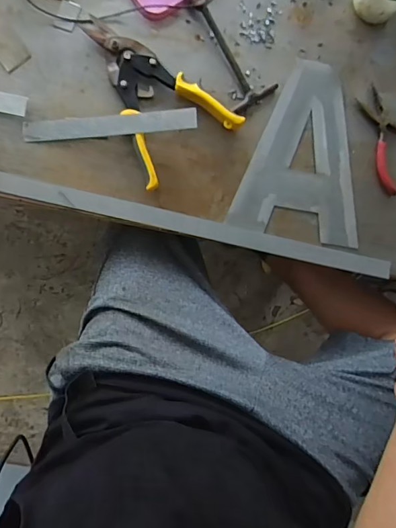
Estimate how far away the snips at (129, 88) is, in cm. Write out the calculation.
Edges: (82, 23), (244, 122)
Real size ≈ 24.9 cm
Apparent size = sqrt((244 - 82)^2 + (122 - 23)^2) = 190 px
Focal length ≈ 410 px
Distance from the camera = focal length * real size / apparent size = 410 * 24.9 / 190 = 53.7 cm
